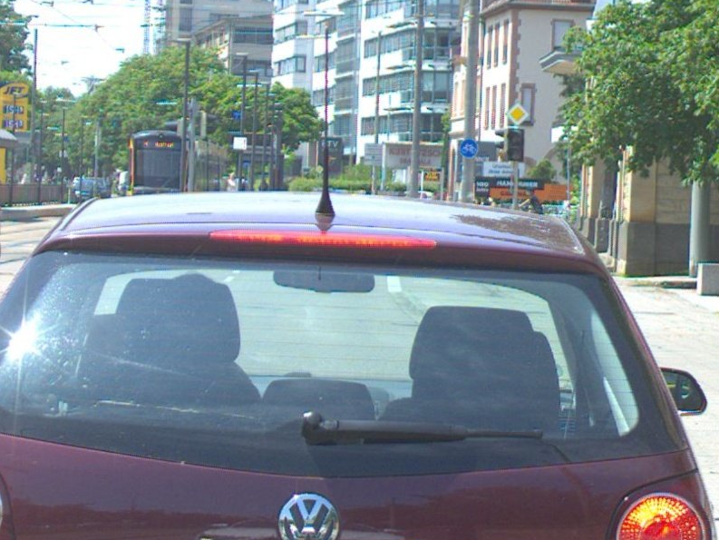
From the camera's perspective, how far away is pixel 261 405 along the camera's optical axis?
6.50 m

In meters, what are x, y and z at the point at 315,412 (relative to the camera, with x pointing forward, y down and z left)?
(5.78, 0.26, 0.08)

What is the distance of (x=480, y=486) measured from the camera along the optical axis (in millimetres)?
5367

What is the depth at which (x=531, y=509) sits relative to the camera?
5401 mm

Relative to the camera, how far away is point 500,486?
5307mm

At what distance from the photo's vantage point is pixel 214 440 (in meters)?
6.77

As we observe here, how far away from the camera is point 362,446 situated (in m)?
5.82

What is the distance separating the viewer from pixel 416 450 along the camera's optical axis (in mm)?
5432

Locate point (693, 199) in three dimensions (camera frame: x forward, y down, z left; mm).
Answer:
(59338, -1341, -6391)

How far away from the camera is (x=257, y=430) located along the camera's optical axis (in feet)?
22.2

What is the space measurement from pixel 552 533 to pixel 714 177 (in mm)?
46123

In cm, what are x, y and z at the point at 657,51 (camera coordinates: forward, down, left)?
(5163, -362, -496)

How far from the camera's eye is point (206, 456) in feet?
18.1

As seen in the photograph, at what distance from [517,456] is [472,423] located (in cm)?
10
